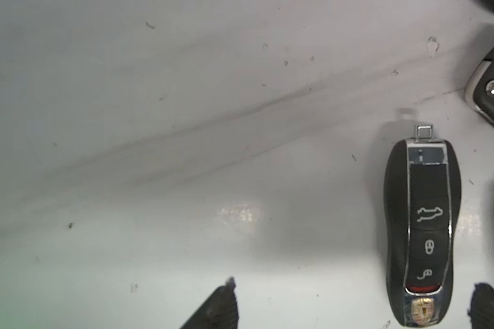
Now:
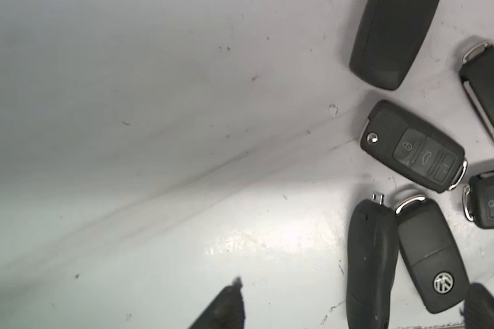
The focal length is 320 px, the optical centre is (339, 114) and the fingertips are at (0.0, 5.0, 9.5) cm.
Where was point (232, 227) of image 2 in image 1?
[279, 188]
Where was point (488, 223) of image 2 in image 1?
out of view
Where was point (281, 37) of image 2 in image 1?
out of view
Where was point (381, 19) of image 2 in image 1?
out of view
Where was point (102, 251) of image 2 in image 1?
[105, 197]
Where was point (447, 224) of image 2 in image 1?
out of view
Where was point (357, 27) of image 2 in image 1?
out of view
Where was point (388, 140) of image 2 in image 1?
out of view
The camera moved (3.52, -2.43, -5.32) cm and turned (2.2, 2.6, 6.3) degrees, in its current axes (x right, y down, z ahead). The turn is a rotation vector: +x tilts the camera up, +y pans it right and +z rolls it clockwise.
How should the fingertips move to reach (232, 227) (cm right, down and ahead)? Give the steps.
In image 1: (279, 188)
Lens distortion: small
Without the rotation = (279, 188) rotated by (-2.2, -2.6, -6.3) degrees = (273, 209)
Shift in x = 273 - 232 = 41 px
Pixels from centre = 273 - 339 = -66 px
Depth = (focal length · move right - pixels from centre · move ahead) / shift = (320 · 3.52 - (-66) · (-5.32)) / 41 = (1126.4 - 351.12) / 41 = 775.28 / 41 = 18.9 cm
Right of the camera ≈ -6.4 cm
Down from the camera ≈ 6.3 cm
From the fingertips = (right, down, depth) - fingertips = (-6.4, 6.3, 18.9) - (0.0, 5.0, 9.5) = (-6.4, 1.3, 9.4) cm
Is that point where the fingertips would close? no
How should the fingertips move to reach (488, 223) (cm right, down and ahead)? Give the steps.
In image 1: out of view, so can't triangulate
Depth by eye ≈ 19.8 cm
Right of the camera ≈ 9.2 cm
Down from the camera ≈ 6.3 cm
From the fingertips = (right, down, depth) - fingertips = (9.2, 6.3, 19.8) - (0.0, 5.0, 9.5) = (9.2, 1.3, 10.3) cm
Is that point where the fingertips would close? no
